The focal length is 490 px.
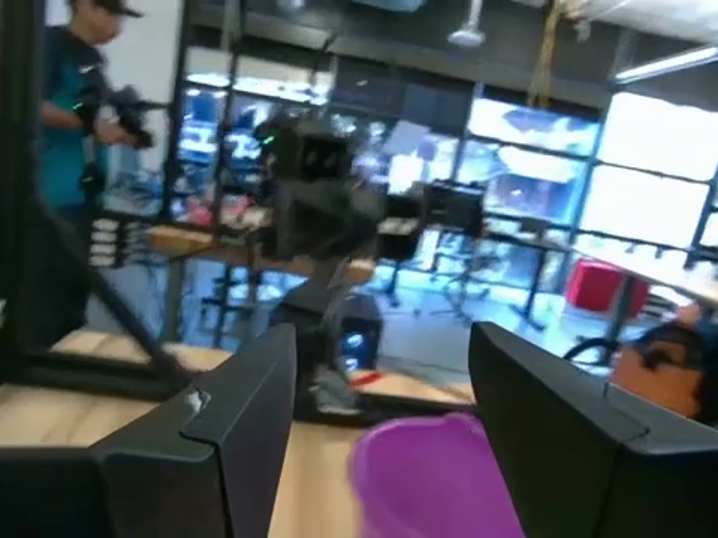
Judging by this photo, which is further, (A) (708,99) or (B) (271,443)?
(A) (708,99)

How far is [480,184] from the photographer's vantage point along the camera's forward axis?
459.4cm

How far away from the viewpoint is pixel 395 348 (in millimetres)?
3365

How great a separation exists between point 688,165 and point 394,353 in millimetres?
3361

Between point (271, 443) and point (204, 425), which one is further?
point (271, 443)

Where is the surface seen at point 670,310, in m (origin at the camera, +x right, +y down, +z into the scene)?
(2.209, 0.292, 3.475)

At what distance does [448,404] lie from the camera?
2.399ft

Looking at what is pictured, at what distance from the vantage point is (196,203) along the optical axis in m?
1.99

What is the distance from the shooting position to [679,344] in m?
2.73

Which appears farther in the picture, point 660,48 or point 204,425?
point 660,48

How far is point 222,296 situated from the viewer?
2.99 m

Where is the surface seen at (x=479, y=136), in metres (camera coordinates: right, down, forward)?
(1.103, -1.216, 4.494)

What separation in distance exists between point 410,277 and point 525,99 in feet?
6.33

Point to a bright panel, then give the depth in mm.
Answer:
(688, 162), 4438 mm

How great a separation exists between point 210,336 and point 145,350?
7.596 feet

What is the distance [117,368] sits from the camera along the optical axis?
64.4 centimetres

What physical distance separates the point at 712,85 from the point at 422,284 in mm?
3114

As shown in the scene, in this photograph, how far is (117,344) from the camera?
29.06 inches
